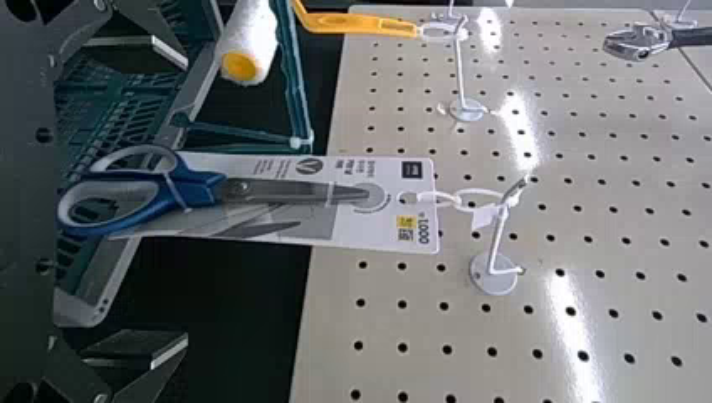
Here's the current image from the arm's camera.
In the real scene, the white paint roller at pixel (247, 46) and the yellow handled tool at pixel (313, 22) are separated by 6.0 cm, point to point.
